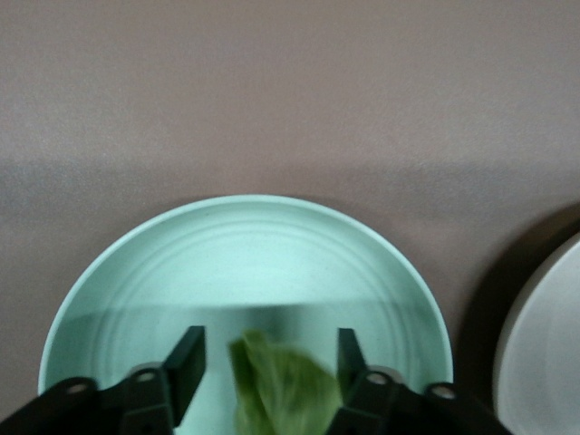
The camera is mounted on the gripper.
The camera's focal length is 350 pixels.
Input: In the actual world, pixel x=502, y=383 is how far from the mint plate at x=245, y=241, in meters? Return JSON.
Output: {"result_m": 0.153}
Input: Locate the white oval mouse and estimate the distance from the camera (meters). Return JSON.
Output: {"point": null, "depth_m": null}
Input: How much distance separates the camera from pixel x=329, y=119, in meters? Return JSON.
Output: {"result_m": 0.176}
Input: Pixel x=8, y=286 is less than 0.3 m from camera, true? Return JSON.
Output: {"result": true}
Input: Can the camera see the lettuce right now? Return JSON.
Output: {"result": true}
